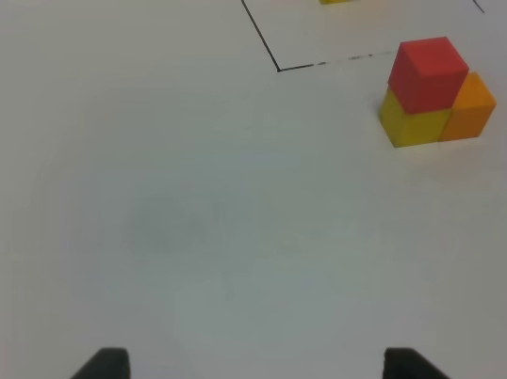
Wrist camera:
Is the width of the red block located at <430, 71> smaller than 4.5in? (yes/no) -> yes
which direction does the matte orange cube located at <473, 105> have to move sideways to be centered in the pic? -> left
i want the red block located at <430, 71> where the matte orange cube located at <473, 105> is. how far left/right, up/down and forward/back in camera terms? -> 1.7in right, 0.7in down, 1.2in forward
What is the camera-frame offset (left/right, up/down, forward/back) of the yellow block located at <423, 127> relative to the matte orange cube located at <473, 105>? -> 1.4in left, 0.6in down, 0.3in forward
